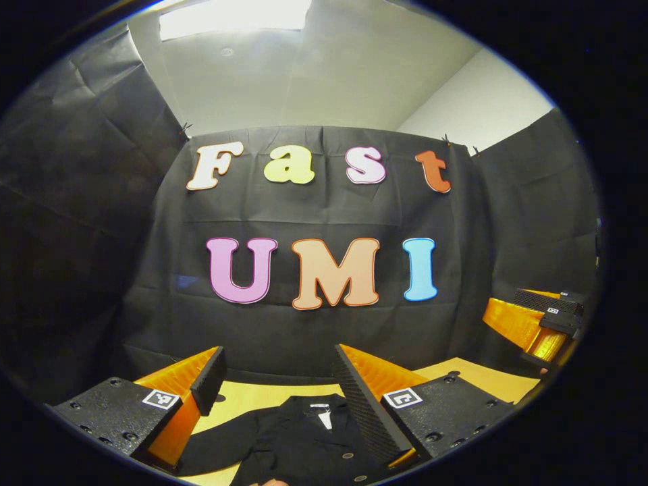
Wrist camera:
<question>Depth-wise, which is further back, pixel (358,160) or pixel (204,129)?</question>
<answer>pixel (204,129)</answer>
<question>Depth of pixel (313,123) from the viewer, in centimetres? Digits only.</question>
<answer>203.7</answer>
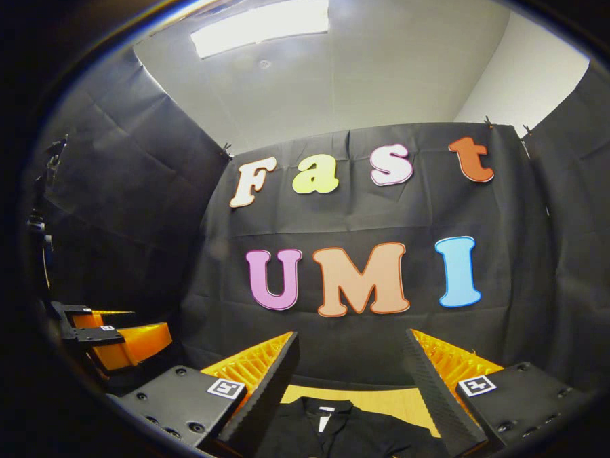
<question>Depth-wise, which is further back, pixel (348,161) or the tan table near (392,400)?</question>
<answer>pixel (348,161)</answer>
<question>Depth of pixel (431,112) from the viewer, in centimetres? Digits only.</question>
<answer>191.0</answer>
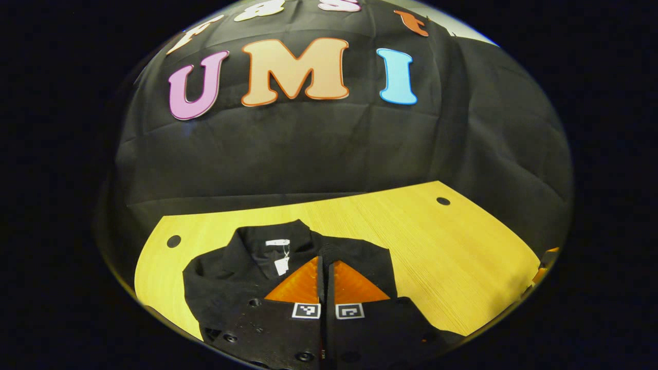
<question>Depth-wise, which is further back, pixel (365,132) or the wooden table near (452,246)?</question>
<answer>pixel (365,132)</answer>
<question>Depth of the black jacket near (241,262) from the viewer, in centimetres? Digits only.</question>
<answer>24.2</answer>
